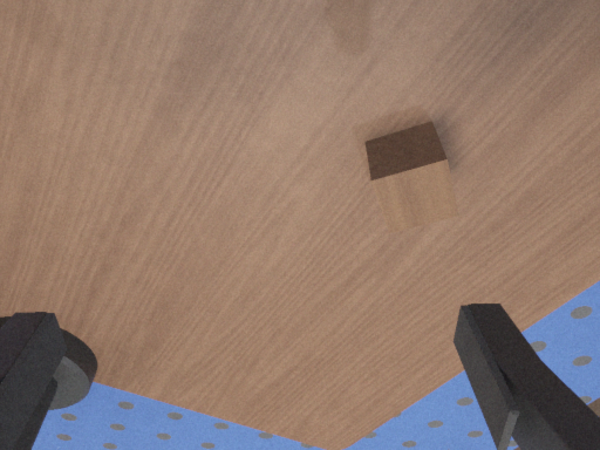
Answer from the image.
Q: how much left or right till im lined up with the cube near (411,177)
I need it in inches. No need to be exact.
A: Roughly 2 in right.
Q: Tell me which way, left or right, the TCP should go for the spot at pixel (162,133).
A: Going by the photo, left.
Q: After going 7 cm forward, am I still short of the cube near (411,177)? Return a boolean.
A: True
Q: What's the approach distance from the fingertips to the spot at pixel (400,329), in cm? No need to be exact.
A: 15 cm forward.
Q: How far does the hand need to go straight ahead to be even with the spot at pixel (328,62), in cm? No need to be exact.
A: Approximately 11 cm.
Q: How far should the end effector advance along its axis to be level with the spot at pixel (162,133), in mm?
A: It's 123 mm.
